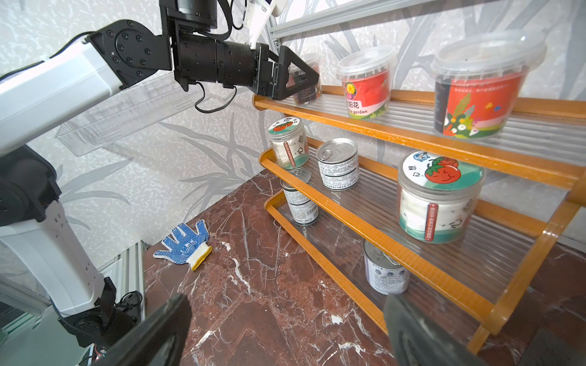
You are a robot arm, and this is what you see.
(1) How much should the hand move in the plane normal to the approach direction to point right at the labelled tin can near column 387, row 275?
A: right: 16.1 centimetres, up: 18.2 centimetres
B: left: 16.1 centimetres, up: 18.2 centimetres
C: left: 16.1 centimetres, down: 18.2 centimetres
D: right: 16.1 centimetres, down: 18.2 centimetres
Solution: D
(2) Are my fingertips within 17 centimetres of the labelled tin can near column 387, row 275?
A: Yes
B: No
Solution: B
